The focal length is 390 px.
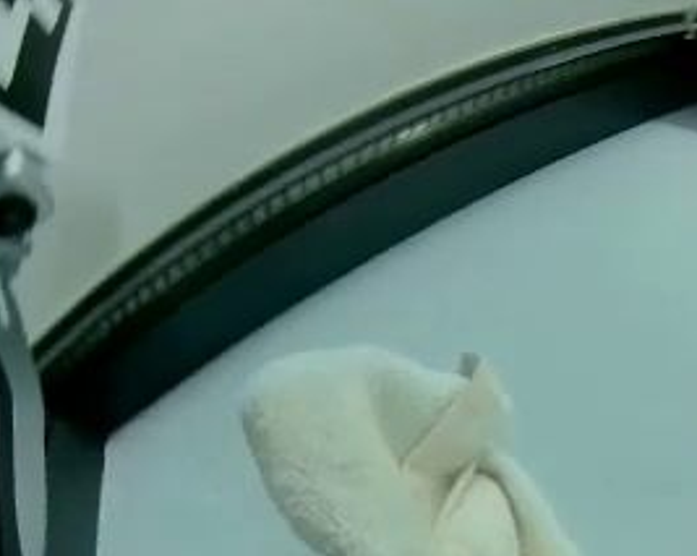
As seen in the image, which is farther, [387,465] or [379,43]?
[379,43]

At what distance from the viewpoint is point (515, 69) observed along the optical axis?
12.93 inches

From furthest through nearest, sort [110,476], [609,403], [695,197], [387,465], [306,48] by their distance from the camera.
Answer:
[306,48], [110,476], [695,197], [609,403], [387,465]

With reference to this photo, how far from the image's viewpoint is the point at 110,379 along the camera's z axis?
0.325m

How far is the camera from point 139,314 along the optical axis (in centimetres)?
31.7

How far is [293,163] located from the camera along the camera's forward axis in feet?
1.113

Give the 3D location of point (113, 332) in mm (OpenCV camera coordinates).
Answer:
(-196, 38, 316)

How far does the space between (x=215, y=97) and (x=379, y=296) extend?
0.783 feet

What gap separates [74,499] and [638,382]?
38.1cm

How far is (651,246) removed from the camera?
0.216 metres

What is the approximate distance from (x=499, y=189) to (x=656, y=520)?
308 millimetres

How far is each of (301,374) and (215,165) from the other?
31.7 cm

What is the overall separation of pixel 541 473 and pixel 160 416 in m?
0.299

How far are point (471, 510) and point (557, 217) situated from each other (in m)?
0.253

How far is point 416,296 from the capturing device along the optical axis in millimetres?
279

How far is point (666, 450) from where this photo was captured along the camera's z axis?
120 mm

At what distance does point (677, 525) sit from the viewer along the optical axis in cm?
9.5

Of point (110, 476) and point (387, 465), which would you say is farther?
point (110, 476)

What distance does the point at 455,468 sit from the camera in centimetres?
10.4

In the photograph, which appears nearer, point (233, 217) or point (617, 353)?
point (617, 353)

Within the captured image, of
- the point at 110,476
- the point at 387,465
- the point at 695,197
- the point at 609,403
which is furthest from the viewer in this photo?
the point at 110,476

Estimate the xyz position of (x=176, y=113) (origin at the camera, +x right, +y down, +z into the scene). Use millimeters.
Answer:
(-158, -152, 359)

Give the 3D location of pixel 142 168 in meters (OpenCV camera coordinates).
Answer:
(-0.191, -0.105, 0.365)
